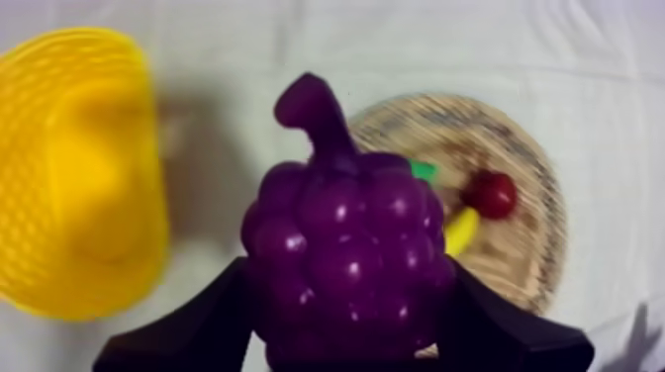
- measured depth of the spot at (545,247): 401 mm.
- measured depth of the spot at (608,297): 430 mm.
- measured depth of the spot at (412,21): 385 mm.
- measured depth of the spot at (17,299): 235 mm.
